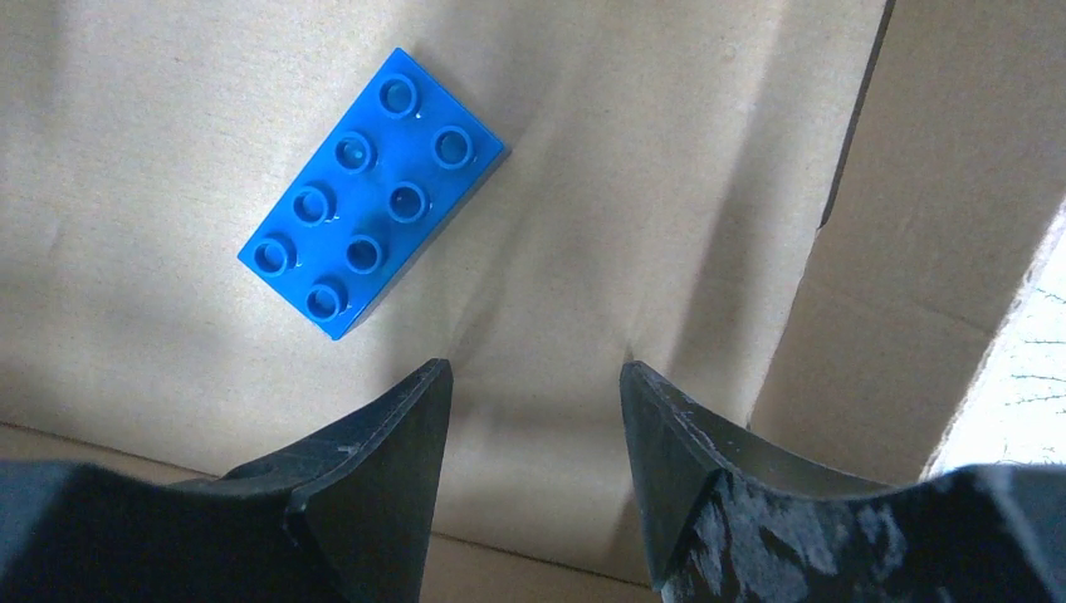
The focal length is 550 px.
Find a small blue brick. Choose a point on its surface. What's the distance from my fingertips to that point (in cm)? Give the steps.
Where the fingertips would meet: at (535, 374), depth ≈ 14.9 cm
Small blue brick: at (409, 153), depth ≈ 12.6 cm
Forward = object depth - fingertip depth = 12.6 - 14.9 = -2.3 cm
Right of the fingertips ≈ -2.9 cm
Down from the fingertips ≈ -5.4 cm
Straight-line distance = √(forward² + right² + down²) = √((-2.3)² + (-2.9)² + (-5.4)²) = 6.5 cm
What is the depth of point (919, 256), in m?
0.107
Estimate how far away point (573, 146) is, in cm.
13.9
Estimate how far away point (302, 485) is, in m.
0.065
